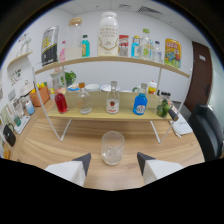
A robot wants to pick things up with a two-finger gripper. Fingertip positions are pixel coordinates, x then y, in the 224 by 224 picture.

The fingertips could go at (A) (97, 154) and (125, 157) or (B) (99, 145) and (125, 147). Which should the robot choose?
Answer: B

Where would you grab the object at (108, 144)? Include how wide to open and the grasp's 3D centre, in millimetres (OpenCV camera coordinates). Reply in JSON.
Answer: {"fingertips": [[98, 143], [127, 145]], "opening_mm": 82, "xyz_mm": [2, 93, 239]}

